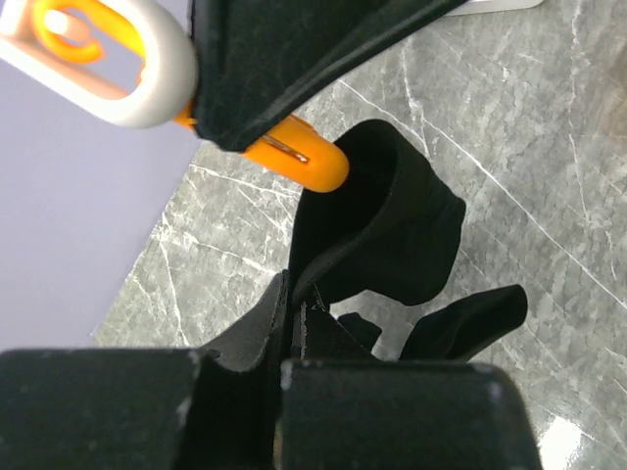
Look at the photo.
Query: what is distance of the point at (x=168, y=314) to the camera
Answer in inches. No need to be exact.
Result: approximately 21in
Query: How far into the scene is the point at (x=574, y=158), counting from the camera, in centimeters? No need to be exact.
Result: approximately 39cm
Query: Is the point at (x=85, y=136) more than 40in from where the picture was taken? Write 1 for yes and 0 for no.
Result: 0
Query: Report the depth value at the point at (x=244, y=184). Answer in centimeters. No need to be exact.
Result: approximately 54cm
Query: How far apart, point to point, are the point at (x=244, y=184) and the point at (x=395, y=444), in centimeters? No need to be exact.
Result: approximately 53cm
